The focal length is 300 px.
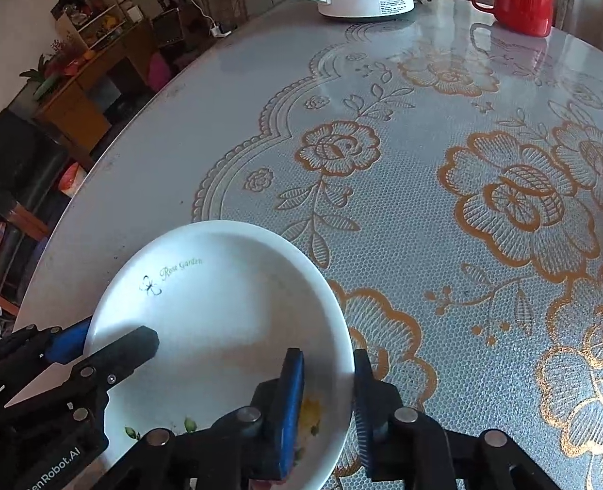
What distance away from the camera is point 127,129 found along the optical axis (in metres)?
0.306

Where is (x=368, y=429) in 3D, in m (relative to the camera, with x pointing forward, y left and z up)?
(0.068, -0.018, -0.050)

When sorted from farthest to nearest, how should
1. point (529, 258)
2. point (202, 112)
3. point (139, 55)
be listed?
1. point (139, 55)
2. point (202, 112)
3. point (529, 258)

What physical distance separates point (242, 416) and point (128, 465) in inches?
1.45

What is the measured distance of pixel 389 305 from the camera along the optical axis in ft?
0.436

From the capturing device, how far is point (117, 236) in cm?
20.9

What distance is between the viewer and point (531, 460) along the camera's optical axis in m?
0.042

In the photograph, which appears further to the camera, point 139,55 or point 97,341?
point 139,55

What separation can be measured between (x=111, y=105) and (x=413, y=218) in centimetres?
323.1

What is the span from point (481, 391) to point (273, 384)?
3.58 inches

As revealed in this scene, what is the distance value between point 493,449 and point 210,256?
145 millimetres

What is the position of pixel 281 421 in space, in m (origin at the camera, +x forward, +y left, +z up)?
(0.073, 0.006, -0.049)

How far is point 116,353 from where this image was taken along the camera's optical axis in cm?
11.8

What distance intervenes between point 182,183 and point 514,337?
23.6cm

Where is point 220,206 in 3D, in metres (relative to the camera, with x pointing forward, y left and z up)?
(0.190, 0.053, 0.026)

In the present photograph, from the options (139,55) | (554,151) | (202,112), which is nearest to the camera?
(554,151)

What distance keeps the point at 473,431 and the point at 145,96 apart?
297.9cm

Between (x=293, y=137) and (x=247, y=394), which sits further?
(x=293, y=137)

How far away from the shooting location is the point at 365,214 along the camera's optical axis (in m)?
0.160

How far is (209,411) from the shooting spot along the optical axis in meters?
0.124

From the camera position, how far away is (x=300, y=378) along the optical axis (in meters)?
0.098

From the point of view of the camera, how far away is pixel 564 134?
6.13 inches
